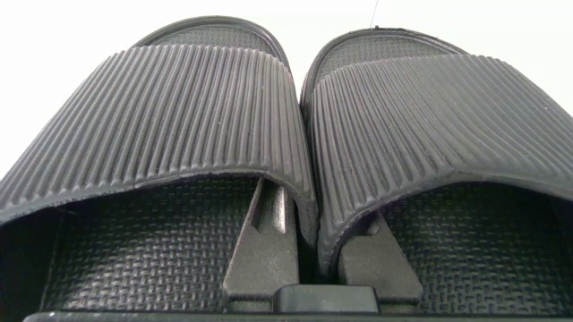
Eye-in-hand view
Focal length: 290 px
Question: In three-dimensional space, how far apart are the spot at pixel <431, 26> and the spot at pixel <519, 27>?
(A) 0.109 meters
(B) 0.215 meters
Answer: A

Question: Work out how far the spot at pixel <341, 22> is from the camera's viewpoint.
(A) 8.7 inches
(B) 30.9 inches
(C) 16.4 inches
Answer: C

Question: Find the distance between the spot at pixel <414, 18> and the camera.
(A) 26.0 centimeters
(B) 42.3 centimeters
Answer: B

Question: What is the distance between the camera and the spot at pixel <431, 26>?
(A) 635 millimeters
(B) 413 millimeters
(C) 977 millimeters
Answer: B

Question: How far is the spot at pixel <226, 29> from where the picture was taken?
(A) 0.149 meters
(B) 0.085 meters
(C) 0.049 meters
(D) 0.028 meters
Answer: A

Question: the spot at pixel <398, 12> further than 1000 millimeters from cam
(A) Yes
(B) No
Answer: B

